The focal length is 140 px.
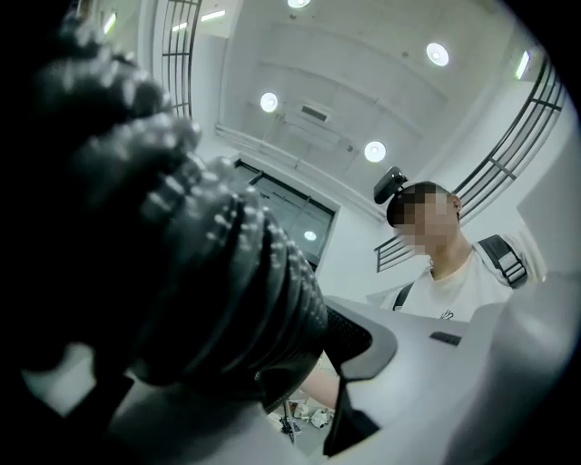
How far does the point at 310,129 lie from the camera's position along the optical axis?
3.11m

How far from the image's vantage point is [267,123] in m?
3.36

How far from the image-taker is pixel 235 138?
12.075 feet

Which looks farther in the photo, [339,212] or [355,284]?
[339,212]

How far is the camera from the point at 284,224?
3270mm

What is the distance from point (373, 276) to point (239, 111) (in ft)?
18.93

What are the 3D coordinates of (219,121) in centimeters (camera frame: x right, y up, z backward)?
(-223.2, 347.8, -346.4)

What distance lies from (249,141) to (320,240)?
350.9 centimetres

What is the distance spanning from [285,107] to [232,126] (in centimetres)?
195.9

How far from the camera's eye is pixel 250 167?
13.033 ft

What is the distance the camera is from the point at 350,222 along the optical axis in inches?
130.74

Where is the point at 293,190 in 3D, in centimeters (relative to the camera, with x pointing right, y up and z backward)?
(13.5, 112.5, -385.0)

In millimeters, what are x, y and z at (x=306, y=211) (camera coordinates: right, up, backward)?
(470, 497, -3672)

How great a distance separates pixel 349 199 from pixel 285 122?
2.76 metres

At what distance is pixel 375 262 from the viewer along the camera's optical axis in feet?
9.27

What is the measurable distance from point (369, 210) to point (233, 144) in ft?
14.72

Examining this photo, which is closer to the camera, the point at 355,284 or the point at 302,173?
the point at 355,284

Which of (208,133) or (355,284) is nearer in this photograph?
(355,284)

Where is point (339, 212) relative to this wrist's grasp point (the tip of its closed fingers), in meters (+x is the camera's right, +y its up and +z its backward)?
(1.296, 0.510, -3.343)

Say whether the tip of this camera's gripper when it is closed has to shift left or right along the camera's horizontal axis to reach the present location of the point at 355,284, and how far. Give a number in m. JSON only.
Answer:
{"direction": "right", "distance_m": 1.285}

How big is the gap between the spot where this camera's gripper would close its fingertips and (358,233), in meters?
3.50

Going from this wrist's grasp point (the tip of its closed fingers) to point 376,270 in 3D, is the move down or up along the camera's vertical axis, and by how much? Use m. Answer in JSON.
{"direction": "down", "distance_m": 0.861}

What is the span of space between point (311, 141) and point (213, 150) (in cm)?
285.2

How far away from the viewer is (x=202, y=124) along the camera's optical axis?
304.7cm

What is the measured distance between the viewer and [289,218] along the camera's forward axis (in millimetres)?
3411
